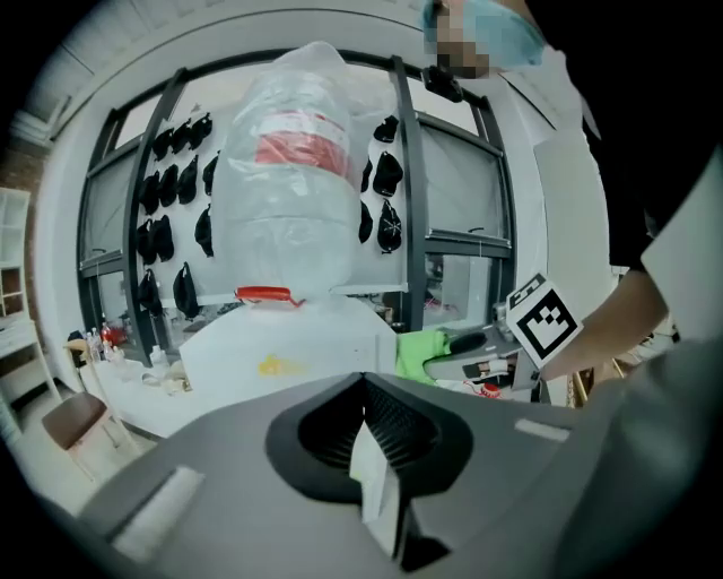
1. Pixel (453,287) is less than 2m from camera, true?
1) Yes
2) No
1)
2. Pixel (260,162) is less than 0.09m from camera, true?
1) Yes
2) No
2)
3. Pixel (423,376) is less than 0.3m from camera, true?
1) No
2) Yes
2)
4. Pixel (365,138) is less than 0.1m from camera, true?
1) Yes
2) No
2)
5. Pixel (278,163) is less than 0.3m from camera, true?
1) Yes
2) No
1)
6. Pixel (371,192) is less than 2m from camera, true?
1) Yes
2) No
1)
